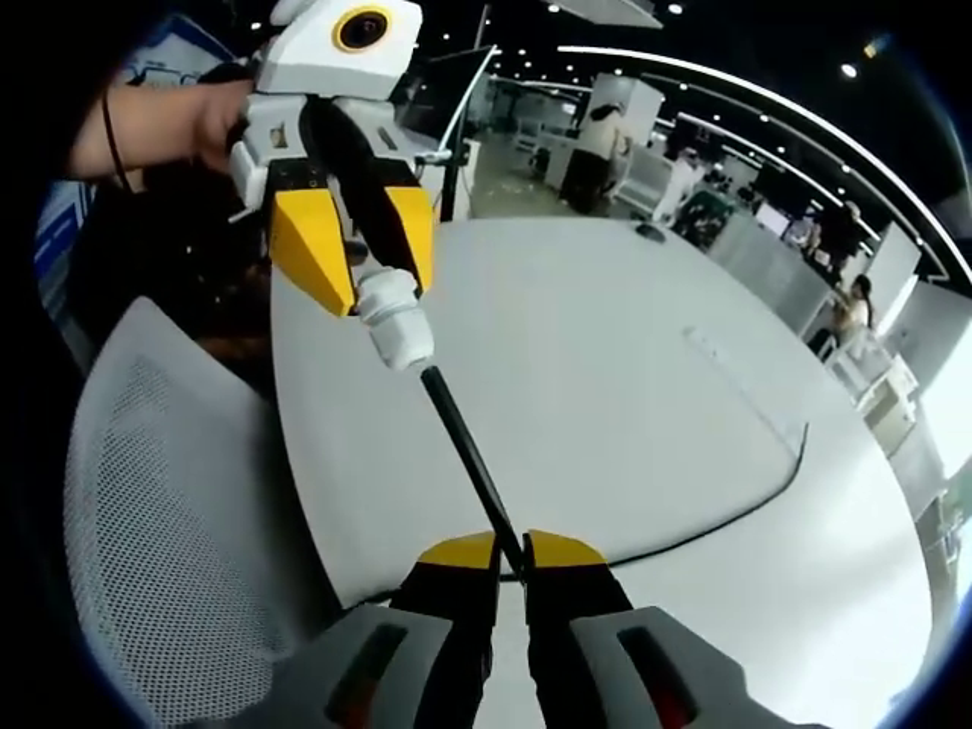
width of the gland @ column 392, row 324 (centimeters): 2
the gland @ column 392, row 324 distance from lens (centimeters): 9
